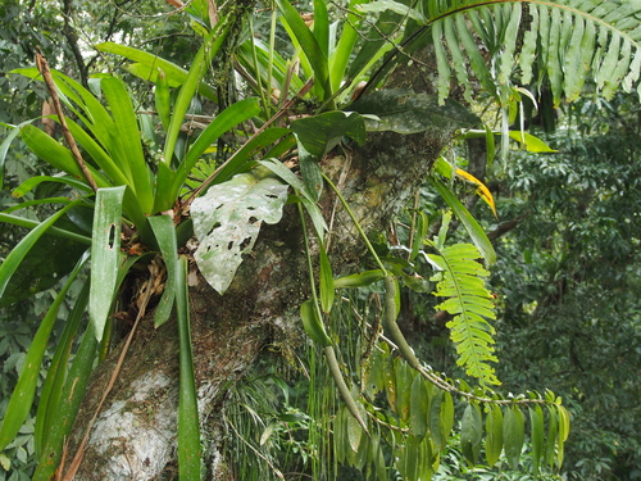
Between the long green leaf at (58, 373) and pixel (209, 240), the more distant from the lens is the long green leaf at (58, 373).
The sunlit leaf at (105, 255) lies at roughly 1.4m from the camera.
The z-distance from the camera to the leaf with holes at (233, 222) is 1.4m.
